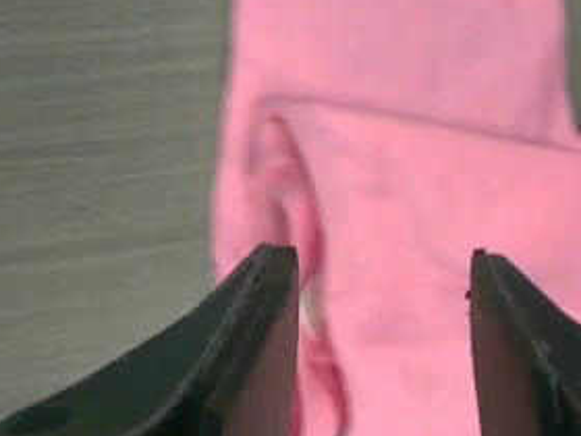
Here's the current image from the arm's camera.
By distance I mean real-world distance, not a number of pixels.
Estimate the distance that separates the spot at pixel column 364, row 142 and the spot at pixel column 565, row 111. No need to be exact. About 121 millimeters
Give me the depth of the spot at pixel column 3, row 295. No need to be exact. About 392 millimeters
Checking: how far is the spot at pixel column 86, row 391 from my camera right now? No need to be exact. About 86 millimeters
Looking at this photo, what's the depth of the spot at pixel column 179, row 7? No need to be exact. About 402 millimeters
At what distance from the camera does the spot at pixel column 127, row 152 appear? No need to be exact. About 400 millimeters
the spot at pixel column 21, row 279 further than 800 millimeters from cam
Return a boolean. False
What is the distance between the camera and the spot at pixel column 364, row 142? No need to be exact. About 420 millimeters
camera to the spot at pixel column 565, row 111 distance pls
No need to be exact. About 443 millimeters
